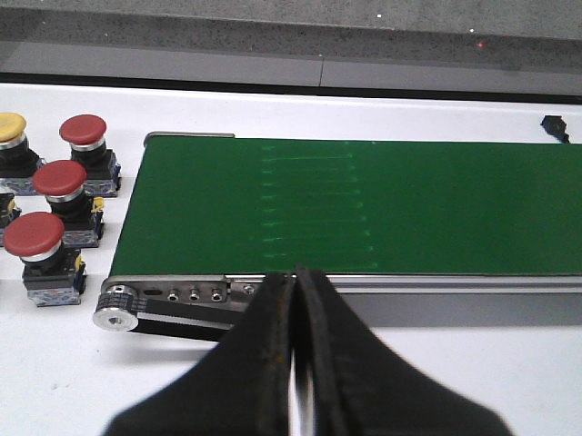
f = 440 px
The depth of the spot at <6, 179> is 16.2in.
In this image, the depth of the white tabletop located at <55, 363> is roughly 12.6in.
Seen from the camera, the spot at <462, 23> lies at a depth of 21.2in.
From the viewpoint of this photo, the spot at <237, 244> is 12.6in away.
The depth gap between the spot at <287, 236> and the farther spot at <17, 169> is 3.1in.
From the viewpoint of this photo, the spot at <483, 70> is 22.6in away.
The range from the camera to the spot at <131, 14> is 19.7in.
